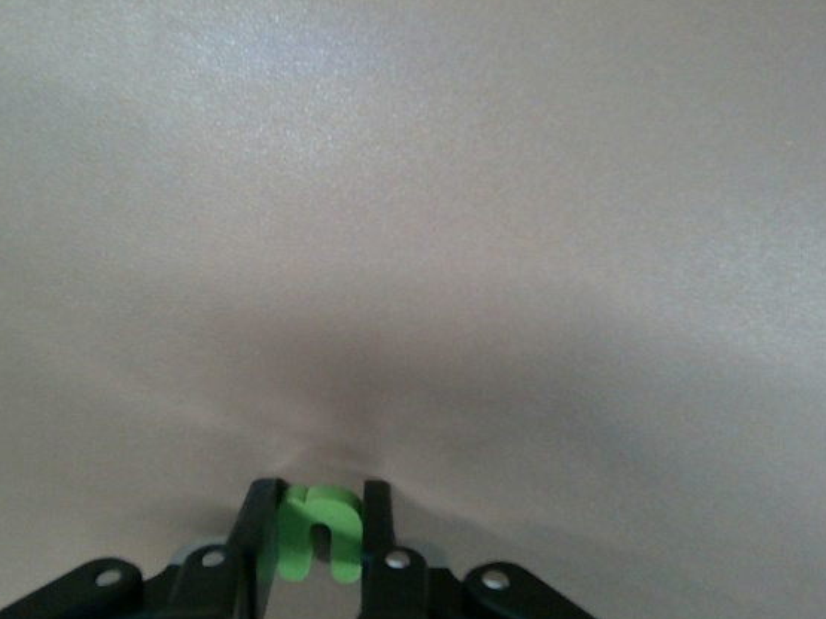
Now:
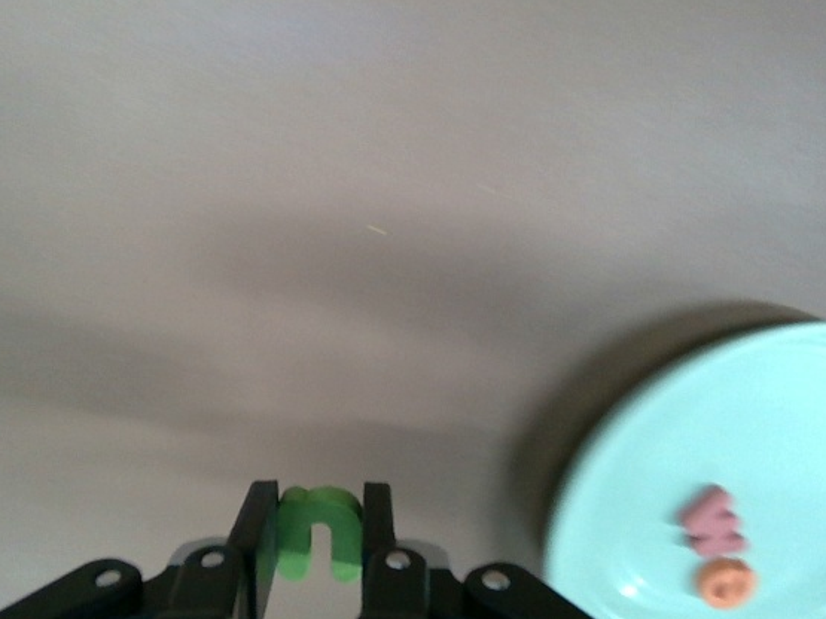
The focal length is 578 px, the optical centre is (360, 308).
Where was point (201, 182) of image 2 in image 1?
[695, 408]
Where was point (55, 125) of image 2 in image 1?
[523, 314]
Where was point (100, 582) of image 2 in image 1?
on the gripper
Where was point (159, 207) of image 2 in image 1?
[630, 434]
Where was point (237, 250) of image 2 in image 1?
[719, 502]
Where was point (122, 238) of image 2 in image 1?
[569, 468]
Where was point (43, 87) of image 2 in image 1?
[522, 265]
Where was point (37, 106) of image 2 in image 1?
[507, 288]
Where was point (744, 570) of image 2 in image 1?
out of view
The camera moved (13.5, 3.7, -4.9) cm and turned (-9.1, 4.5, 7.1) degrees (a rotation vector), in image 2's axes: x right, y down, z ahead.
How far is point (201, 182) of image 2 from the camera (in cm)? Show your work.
In image 1: (695, 408)
Lens distortion: small
With the camera's turn undone = (695, 408) rotated by (9.1, -4.5, -7.1) degrees = (638, 276)
Parallax in x = 638 − 201 = 437 px
Pixels from centre = 638 − 360 = 278 px
Depth = (focal length × move right − pixels from centre × move ahead) / parallax = (578 × 13.5 − 278 × (-4.9)) / 437 = (7803 − (-1362.2)) / 437 = 9165.2 / 437 = 21.0 cm
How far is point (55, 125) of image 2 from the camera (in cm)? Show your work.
In image 1: (523, 314)
Lens distortion: small
With the camera's turn undone = (523, 314) rotated by (9.1, -4.5, -7.1) degrees = (471, 205)
Parallax in x = 471 − 55 = 416 px
Pixels from centre = 471 − 360 = 111 px
Depth = (focal length × move right − pixels from centre × move ahead) / parallax = (578 × 13.5 − 111 × (-4.9)) / 416 = (7803 − (-543.9)) / 416 = 8346.9 / 416 = 20.1 cm
